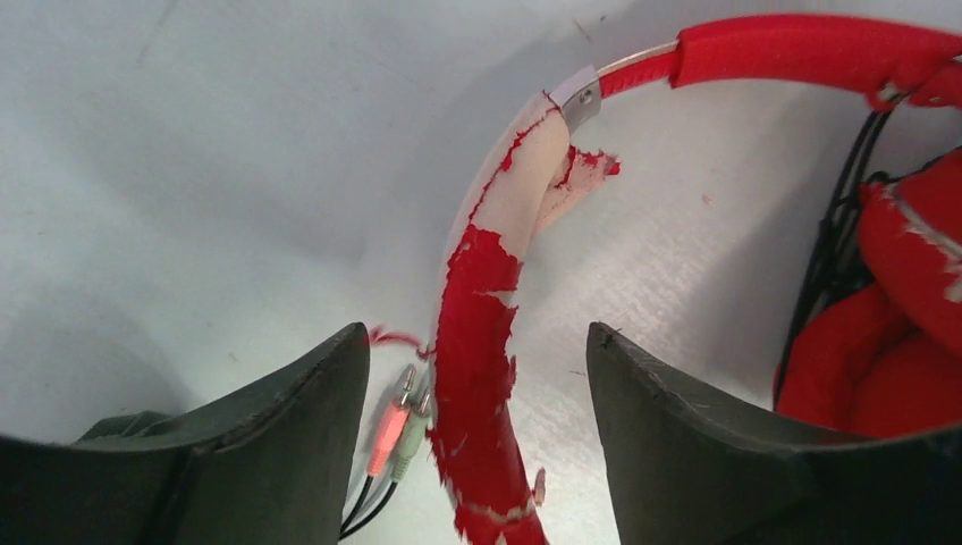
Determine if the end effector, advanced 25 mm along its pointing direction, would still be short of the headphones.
Yes
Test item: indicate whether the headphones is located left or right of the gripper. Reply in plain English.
For alignment with the headphones, the direction of travel is right.
